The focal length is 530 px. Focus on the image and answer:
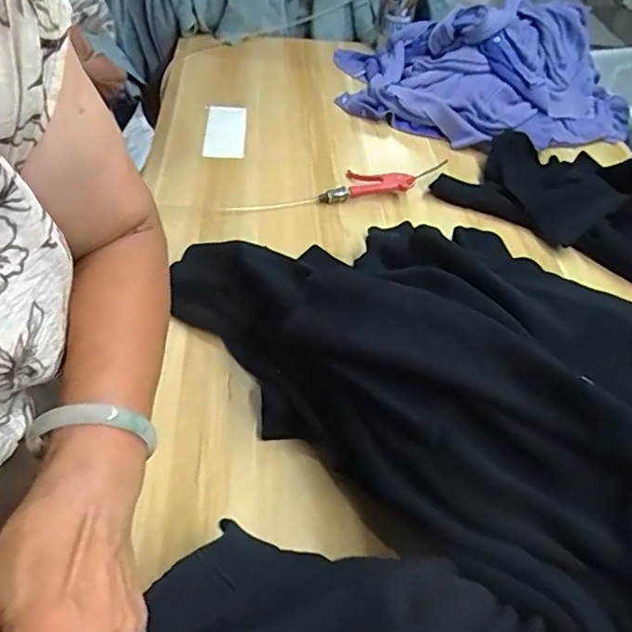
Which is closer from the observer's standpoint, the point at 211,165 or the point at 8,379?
the point at 8,379

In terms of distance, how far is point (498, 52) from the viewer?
3.428ft

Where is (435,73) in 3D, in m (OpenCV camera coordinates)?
(0.252, -0.511, 1.105)

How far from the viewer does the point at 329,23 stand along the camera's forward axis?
1.347m

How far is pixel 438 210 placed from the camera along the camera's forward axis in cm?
91.4

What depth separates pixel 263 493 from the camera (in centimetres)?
56.3

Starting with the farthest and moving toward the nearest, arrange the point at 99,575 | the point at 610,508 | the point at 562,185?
1. the point at 562,185
2. the point at 610,508
3. the point at 99,575

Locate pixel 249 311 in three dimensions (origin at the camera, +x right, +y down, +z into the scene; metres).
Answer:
(-0.083, -0.005, 0.658)

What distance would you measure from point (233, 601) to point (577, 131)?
109.7 centimetres

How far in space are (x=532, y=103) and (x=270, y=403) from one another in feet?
2.747

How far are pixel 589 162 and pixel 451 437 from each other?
78.1 centimetres

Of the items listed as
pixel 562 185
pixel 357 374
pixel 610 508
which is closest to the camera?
pixel 610 508

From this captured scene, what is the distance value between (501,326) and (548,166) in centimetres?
64.0

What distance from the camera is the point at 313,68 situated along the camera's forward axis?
1.232m

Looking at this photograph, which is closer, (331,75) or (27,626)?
(27,626)

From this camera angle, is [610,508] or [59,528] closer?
[59,528]

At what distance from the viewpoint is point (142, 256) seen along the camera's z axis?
376 millimetres

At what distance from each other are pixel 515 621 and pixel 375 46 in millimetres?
1273

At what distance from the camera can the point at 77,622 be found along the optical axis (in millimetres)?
231

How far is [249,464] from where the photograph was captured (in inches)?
23.00

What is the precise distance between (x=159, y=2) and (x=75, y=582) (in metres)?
1.362

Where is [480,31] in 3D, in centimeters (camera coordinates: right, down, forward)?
(33.2, -57.4, 105.8)

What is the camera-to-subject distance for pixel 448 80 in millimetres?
1068
